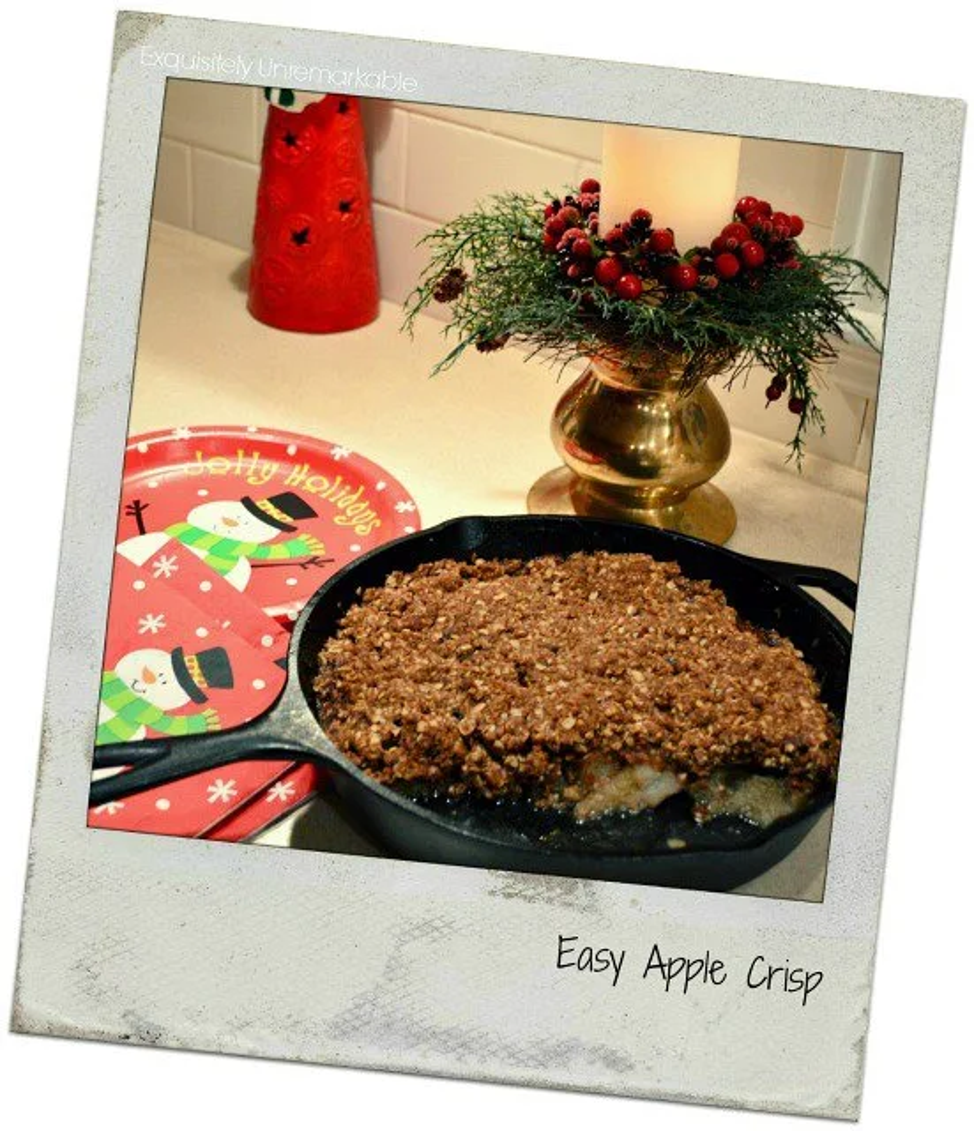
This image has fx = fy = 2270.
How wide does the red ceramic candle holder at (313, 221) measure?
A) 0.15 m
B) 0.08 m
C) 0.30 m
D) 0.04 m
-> B) 0.08 m
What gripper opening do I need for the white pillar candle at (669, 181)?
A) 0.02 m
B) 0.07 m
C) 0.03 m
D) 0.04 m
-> B) 0.07 m
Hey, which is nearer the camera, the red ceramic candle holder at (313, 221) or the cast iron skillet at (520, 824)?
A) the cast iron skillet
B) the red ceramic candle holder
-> A) the cast iron skillet
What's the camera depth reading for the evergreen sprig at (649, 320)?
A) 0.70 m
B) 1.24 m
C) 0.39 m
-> B) 1.24 m
